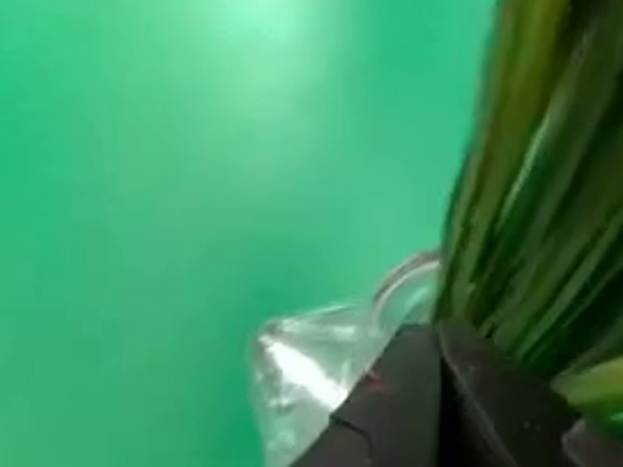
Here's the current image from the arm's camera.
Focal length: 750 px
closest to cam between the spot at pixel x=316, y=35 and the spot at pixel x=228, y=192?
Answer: the spot at pixel x=228, y=192
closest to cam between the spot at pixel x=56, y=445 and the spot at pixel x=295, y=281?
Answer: the spot at pixel x=56, y=445
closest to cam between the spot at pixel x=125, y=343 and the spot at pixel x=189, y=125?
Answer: the spot at pixel x=125, y=343
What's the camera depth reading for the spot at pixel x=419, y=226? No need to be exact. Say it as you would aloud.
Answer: twenty-nine centimetres
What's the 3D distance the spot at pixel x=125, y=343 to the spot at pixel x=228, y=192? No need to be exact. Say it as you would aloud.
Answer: seven centimetres
